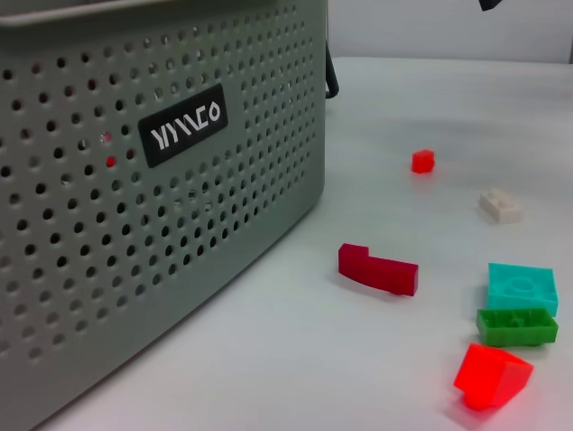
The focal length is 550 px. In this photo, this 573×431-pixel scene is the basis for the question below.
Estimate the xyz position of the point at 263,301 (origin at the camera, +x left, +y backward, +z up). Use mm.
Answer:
(13, -307, -48)

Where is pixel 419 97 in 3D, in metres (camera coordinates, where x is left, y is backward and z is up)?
(-0.164, -0.685, 0.146)

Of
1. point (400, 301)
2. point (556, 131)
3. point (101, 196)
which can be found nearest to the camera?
point (101, 196)

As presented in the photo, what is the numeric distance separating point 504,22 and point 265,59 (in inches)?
25.78

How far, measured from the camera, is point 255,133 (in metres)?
0.304

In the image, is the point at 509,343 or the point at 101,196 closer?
the point at 101,196

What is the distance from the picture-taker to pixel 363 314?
0.291 meters

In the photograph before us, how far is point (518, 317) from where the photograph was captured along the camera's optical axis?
0.264 metres

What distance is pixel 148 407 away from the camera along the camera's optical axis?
240 millimetres

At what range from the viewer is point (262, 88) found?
0.994 feet

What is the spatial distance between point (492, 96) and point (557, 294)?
0.442 m

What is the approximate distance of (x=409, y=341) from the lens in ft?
0.884

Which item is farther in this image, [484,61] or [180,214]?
[484,61]

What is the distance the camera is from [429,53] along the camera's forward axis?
90.3 centimetres

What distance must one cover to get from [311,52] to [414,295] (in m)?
0.164

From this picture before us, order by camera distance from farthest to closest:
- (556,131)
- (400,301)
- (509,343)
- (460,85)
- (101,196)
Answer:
(460,85), (556,131), (400,301), (509,343), (101,196)

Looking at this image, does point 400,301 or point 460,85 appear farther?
point 460,85

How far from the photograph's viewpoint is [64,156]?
0.671 feet

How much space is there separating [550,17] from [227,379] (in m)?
0.765

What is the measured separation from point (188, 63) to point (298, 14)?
0.347 ft

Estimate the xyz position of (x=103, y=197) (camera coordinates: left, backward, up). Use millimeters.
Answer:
(74, -222, 7)

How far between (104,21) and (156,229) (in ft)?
0.297

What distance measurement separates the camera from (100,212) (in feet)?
0.730
